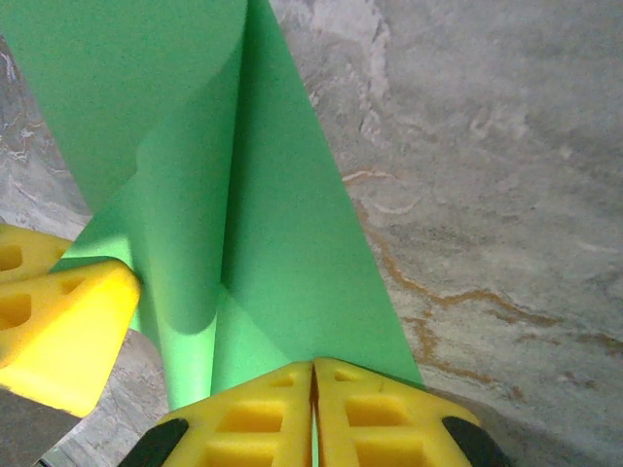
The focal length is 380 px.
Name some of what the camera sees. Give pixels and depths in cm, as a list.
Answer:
- sheet [283,244]: 8.4 cm

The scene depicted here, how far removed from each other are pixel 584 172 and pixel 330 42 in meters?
0.044

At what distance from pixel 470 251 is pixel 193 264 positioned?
0.061 metres

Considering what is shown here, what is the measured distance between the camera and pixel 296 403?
0.069 meters

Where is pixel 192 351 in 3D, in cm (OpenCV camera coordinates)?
(-3.5, 3.4, 10.9)

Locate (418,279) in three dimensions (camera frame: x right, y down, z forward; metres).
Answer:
(0.019, 0.008, 0.070)

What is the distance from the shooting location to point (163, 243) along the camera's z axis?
8.7 centimetres

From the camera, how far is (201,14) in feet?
0.254

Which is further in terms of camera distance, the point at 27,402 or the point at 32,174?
the point at 32,174

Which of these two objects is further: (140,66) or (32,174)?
(32,174)

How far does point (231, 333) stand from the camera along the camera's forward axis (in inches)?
4.16

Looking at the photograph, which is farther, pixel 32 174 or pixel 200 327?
pixel 32 174

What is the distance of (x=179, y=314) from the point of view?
0.327 feet

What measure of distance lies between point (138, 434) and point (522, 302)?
7.61 inches

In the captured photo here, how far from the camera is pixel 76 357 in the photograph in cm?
9.5

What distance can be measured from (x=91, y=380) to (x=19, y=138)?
0.360ft

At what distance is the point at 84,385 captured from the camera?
9.8 cm

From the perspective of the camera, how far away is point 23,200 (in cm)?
17.1
